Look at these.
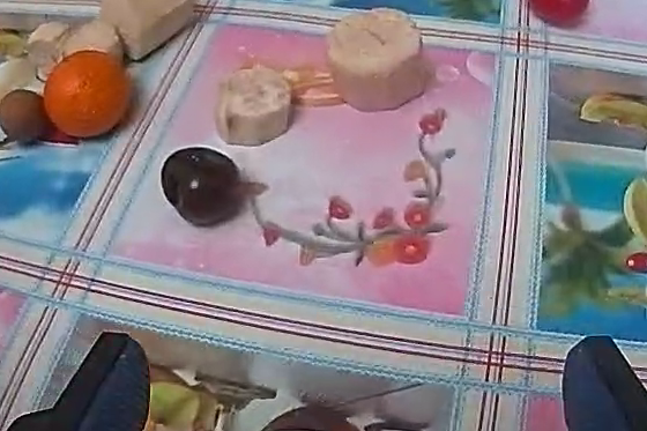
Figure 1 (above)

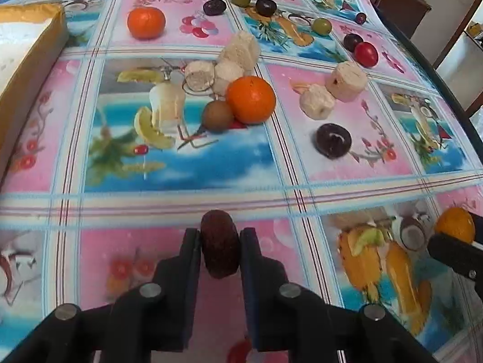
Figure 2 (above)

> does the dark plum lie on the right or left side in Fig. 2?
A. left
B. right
B
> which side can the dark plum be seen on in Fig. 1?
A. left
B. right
A
